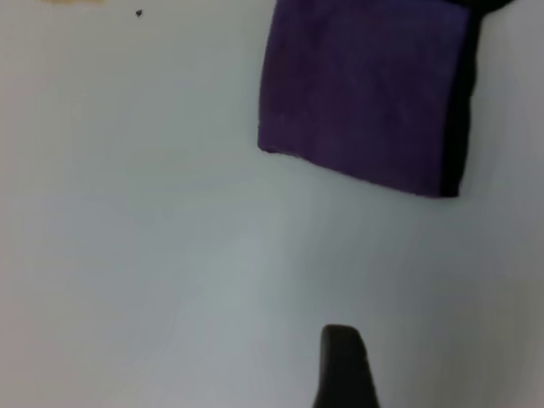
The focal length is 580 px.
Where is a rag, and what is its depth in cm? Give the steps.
Pixel: (367, 84)
Opposite edges: (270, 30), (474, 84)
Size in pixels = sqrt((474 - 270)**2 + (84 - 30)**2) = 211 px
Real size ~ 11.7 cm
Distance from the camera = focal length * real size / size in pixels = 580 * 11.7 / 211 = 32.2 cm
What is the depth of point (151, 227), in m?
0.335
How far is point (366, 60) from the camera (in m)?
0.324
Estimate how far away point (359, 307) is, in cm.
32.2
